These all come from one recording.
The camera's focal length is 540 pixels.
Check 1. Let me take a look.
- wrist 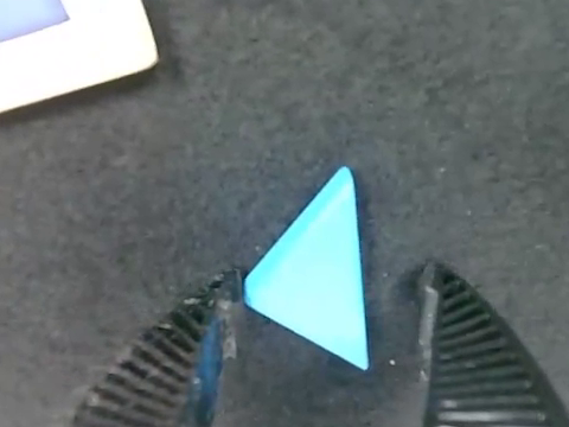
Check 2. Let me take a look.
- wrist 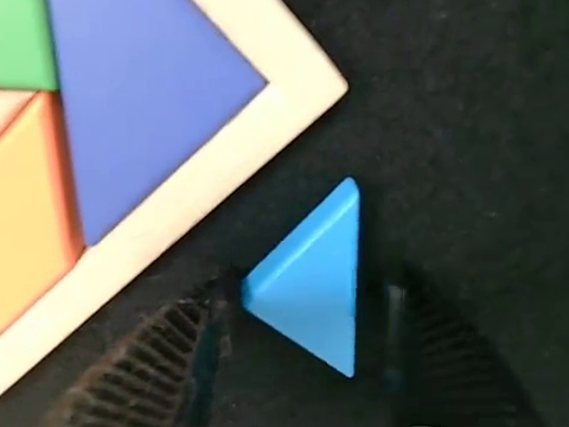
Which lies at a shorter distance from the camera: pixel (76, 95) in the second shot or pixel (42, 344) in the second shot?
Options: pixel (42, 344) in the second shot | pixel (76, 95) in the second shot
pixel (76, 95) in the second shot
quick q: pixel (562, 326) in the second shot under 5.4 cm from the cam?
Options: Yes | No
No
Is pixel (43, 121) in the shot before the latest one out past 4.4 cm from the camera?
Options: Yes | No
Yes
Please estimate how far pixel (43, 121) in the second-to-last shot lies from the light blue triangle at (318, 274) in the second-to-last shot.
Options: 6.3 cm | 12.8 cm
6.3 cm
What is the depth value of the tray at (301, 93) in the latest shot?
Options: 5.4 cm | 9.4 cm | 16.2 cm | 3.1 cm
9.4 cm
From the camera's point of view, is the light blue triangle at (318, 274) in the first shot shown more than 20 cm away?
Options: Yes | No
No
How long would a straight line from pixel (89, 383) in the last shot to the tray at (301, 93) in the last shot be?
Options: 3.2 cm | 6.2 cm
6.2 cm
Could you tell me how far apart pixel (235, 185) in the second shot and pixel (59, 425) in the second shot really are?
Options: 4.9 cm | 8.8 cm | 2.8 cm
4.9 cm
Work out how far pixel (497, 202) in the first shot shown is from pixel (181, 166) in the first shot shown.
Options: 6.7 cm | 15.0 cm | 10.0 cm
6.7 cm
